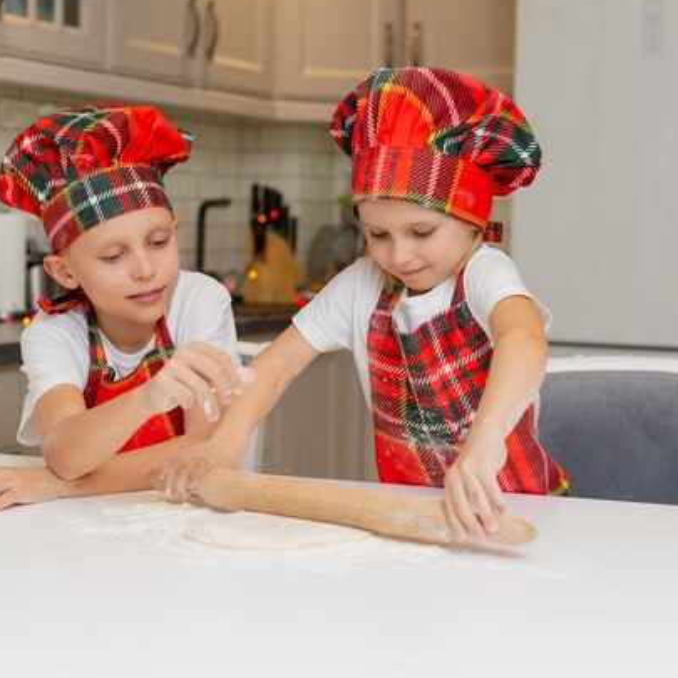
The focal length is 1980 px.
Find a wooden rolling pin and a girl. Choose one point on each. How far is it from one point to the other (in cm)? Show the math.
Wooden rolling pin: at (344, 506), depth: about 209.5 cm
Girl: at (422, 300), depth: about 253.9 cm
Difference in the image plane: about 25.3 cm
Depth difference = 253.9 - 209.5 = 44.4 cm
Total distance = sqrt(difference in the image plane^2 + depth difference^2) = sqrt(25.3^2 + 44.4^2) = 51.1 cm
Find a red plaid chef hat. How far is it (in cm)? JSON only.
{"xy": [436, 143], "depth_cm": 242.7}
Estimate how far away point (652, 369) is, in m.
2.670
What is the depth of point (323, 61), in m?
4.906
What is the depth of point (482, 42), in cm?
482.2
